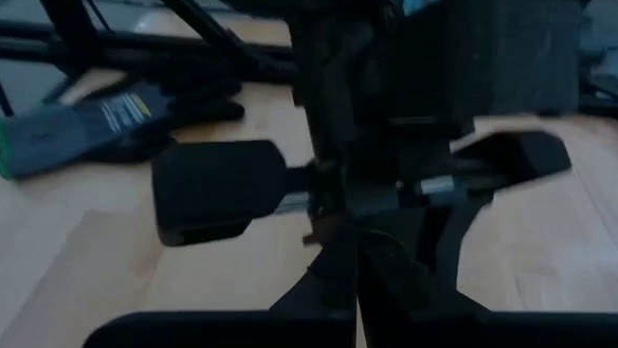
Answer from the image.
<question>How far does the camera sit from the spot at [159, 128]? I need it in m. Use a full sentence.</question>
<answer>Along the camera's viewing axis, the spot at [159, 128] is 0.374 m out.</answer>
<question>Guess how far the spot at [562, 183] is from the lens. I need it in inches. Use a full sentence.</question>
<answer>The camera is separated from the spot at [562, 183] by 14.2 in.</answer>
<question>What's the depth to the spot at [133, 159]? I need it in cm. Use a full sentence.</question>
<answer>In camera coordinates, the spot at [133, 159] has a depth of 36.1 cm.</answer>
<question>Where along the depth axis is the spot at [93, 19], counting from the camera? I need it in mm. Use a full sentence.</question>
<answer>The distance from the camera to the spot at [93, 19] is 506 mm.</answer>
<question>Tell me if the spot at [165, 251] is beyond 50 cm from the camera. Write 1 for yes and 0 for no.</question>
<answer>0</answer>
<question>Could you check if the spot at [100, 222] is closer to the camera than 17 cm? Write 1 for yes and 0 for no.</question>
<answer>0</answer>
